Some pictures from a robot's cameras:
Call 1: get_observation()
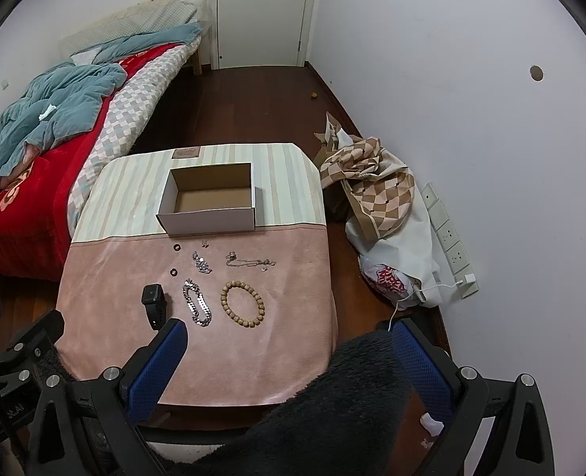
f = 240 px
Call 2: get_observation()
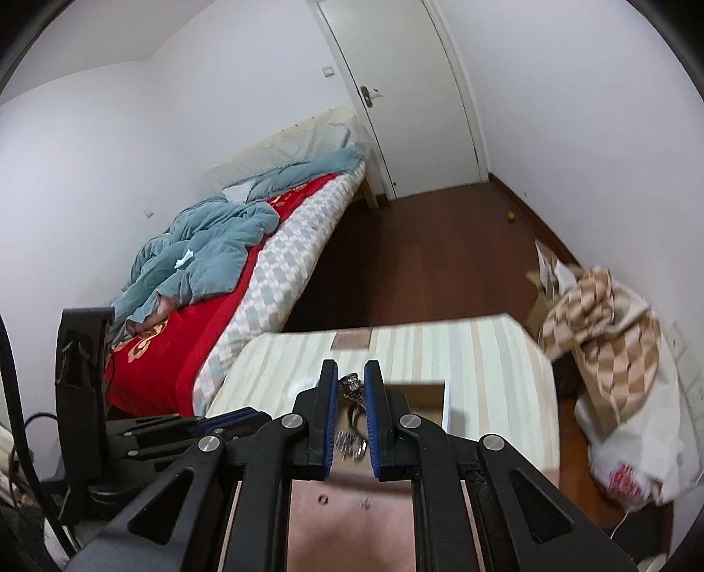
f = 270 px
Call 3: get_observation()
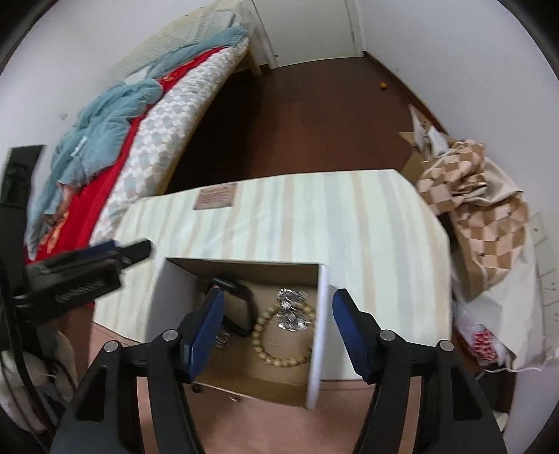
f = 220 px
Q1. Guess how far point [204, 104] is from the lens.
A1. About 72 centimeters.

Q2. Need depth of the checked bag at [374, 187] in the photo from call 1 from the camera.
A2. About 91 centimeters.

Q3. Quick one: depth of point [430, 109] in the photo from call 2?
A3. About 170 centimeters.

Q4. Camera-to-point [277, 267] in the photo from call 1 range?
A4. About 44 centimeters.

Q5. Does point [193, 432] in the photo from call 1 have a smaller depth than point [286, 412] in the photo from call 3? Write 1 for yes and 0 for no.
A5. 0

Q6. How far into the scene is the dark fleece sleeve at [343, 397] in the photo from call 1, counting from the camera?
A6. About 27 centimeters.

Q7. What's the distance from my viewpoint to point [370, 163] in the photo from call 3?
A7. About 85 centimeters.

